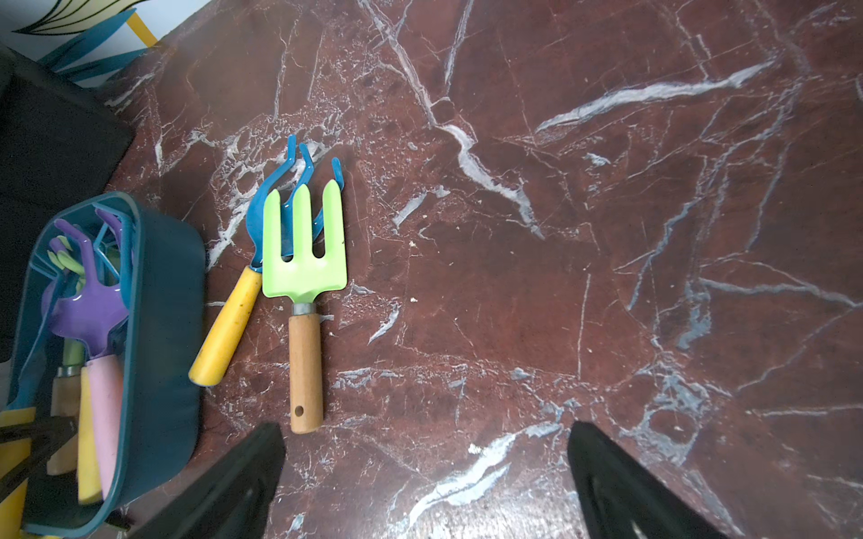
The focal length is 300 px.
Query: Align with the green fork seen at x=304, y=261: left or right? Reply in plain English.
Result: Left, no doubt.
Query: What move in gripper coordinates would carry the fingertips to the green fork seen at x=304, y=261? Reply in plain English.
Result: It's 10.1 centimetres left, 2.2 centimetres down and 16.3 centimetres forward in the gripper's frame.
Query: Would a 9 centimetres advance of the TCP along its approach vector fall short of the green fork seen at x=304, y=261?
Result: yes
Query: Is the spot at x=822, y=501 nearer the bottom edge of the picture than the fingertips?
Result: Yes.
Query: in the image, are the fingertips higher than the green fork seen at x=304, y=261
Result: No.
